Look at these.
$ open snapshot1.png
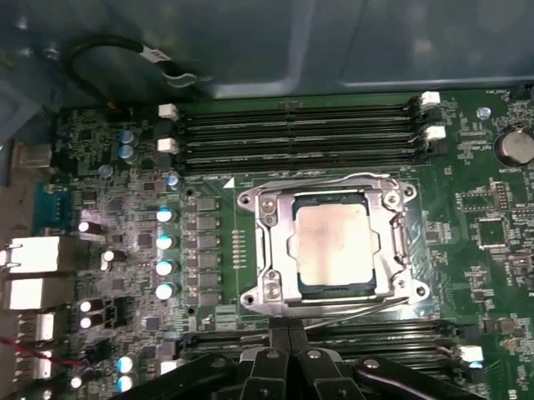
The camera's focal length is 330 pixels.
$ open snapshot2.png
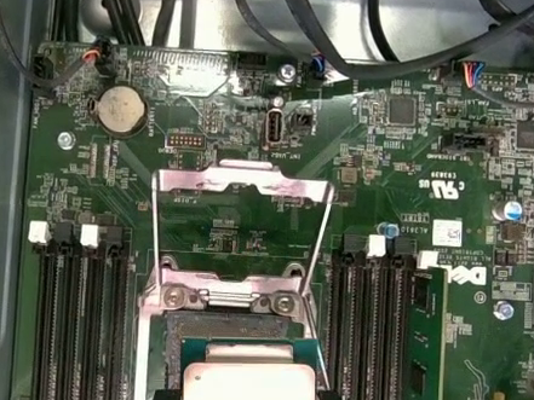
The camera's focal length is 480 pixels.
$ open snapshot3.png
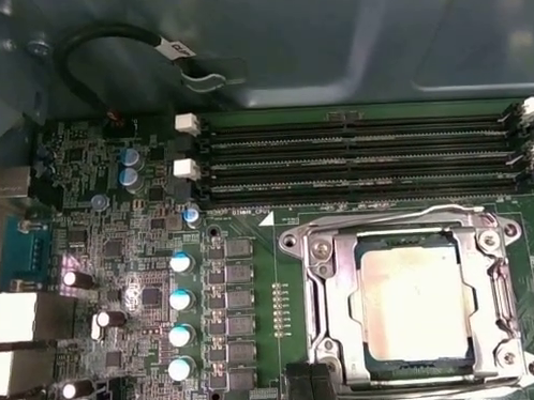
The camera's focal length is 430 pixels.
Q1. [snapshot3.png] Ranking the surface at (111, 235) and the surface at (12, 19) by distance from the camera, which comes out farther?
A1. the surface at (111, 235)

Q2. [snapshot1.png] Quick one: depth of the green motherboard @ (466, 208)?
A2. around 189 mm

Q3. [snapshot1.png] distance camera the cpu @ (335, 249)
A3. around 177 mm

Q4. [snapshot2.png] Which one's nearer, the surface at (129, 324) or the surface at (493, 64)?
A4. the surface at (129, 324)

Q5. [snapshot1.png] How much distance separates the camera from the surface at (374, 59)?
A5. around 171 mm

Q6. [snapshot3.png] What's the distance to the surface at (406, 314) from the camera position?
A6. around 161 mm

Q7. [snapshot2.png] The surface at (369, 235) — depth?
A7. around 195 mm

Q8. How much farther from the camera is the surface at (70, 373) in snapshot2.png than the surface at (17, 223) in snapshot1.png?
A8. 27 mm

